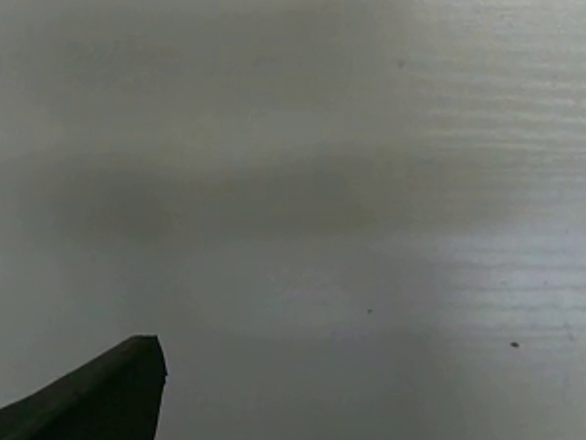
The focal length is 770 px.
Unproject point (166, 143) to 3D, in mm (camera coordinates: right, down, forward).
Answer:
(-32, -19, 201)

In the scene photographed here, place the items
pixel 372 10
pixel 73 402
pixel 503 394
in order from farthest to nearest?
pixel 503 394, pixel 372 10, pixel 73 402

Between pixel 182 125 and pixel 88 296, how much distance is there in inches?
2.14

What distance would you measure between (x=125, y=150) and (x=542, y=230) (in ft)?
0.362

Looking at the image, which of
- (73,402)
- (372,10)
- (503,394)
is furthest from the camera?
(503,394)

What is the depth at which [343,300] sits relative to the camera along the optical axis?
209 mm

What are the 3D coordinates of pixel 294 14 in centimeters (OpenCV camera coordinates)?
(0.1, -5.0, 18.9)

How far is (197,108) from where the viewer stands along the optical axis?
0.648 ft

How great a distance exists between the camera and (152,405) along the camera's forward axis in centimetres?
14.5

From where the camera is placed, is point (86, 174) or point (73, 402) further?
point (86, 174)

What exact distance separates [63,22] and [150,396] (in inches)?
3.92

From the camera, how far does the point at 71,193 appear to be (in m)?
0.207

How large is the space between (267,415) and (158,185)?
7.2 cm

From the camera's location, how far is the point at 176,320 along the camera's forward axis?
0.214 metres

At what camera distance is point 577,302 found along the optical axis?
203 millimetres

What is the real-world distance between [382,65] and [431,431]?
0.105 m

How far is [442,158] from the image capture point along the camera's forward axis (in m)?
0.196

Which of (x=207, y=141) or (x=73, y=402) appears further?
(x=207, y=141)

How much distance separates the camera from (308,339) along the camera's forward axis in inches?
8.38

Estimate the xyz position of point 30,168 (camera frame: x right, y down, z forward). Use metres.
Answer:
(-0.067, -0.013, 0.206)

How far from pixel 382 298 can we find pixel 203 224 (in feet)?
0.170

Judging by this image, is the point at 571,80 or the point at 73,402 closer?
the point at 73,402

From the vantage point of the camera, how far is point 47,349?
0.721ft
